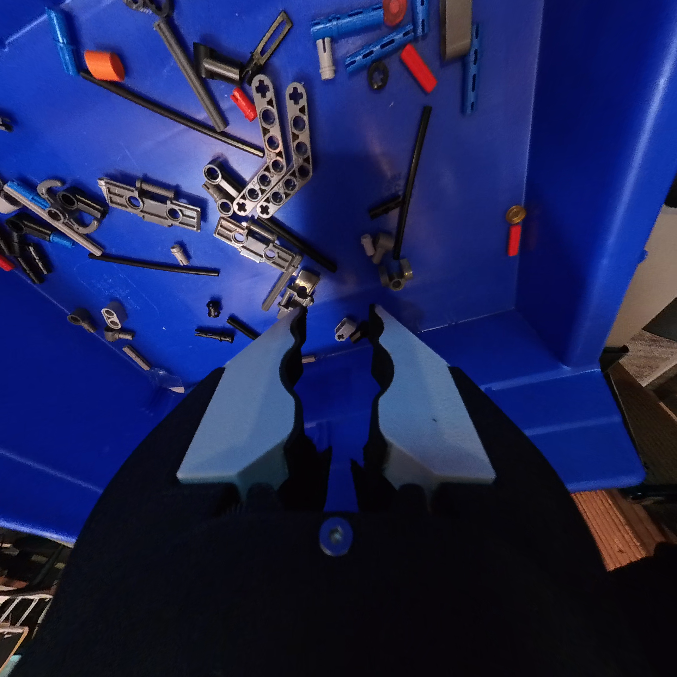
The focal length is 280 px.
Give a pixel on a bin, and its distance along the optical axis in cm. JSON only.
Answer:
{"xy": [586, 183], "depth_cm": 10.0}

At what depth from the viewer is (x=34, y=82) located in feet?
0.343

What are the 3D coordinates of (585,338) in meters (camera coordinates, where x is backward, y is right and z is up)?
(-0.131, 0.113, 0.000)

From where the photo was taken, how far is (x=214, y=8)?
94 mm

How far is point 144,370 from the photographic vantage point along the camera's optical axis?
0.212 meters

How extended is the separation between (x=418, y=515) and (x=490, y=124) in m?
0.143

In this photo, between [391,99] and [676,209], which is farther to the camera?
[676,209]

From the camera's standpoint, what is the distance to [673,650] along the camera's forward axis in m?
0.176

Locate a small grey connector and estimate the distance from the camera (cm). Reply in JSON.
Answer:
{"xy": [344, 324], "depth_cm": 17.8}

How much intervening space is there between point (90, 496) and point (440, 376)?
211 mm

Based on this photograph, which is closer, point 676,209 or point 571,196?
point 571,196

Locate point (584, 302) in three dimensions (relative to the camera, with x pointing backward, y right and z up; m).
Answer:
(-0.119, 0.103, 0.015)

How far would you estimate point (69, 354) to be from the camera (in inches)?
6.77

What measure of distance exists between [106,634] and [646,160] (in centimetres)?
15.9

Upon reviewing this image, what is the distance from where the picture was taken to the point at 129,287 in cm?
16.5

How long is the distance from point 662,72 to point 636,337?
66.91 inches

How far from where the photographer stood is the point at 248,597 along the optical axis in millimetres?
42

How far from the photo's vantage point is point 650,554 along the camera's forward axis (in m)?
0.292

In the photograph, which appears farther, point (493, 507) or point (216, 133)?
point (216, 133)
